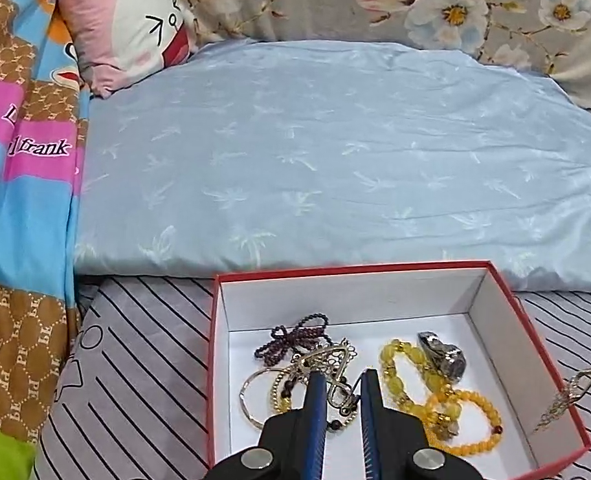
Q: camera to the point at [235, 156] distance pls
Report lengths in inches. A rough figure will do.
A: 19
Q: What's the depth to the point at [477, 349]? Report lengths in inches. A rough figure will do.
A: 12
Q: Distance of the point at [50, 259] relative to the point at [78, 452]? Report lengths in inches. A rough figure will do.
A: 7
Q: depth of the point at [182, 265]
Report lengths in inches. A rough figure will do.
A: 14
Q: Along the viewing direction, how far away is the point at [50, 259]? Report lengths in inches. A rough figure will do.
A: 13
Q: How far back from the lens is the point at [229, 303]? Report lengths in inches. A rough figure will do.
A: 12
